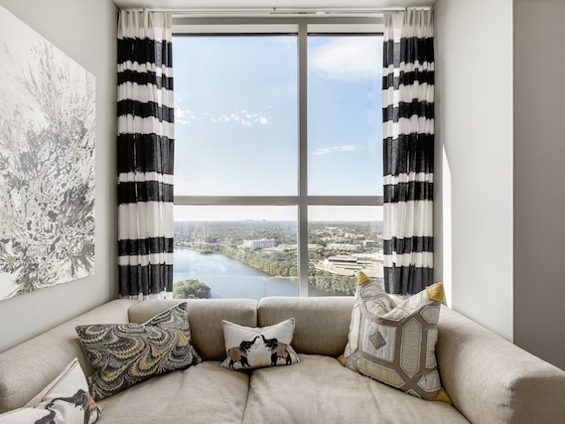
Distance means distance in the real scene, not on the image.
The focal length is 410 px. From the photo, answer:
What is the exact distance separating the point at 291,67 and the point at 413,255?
1610 mm

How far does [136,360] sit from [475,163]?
79.1 inches

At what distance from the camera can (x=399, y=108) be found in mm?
2826

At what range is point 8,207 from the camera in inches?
65.6

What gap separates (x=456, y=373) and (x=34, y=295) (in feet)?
6.36

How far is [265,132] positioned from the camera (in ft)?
9.96

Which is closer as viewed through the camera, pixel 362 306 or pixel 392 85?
pixel 362 306

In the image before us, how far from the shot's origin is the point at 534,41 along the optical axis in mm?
1870

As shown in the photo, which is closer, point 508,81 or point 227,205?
point 508,81

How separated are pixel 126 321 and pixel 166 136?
1259 millimetres

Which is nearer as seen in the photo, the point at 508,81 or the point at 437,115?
the point at 508,81

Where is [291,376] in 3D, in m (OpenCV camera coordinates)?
(0.04, 0.83, 2.08)

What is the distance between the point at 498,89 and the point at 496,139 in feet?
0.77

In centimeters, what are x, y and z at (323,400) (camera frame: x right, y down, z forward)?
(18, 83, 183)

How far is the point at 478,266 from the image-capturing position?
2221 millimetres

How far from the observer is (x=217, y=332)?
239 cm

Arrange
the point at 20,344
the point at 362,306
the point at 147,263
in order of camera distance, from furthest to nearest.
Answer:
the point at 147,263
the point at 362,306
the point at 20,344

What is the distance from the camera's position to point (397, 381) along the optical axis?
1.95m

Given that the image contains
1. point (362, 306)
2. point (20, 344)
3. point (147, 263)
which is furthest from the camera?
point (147, 263)

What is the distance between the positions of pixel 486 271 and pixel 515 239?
1.04 ft

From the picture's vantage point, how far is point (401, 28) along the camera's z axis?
284 cm

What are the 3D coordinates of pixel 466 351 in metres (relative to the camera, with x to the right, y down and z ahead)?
(0.80, 0.61, 1.82)

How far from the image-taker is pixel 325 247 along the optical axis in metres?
3.04
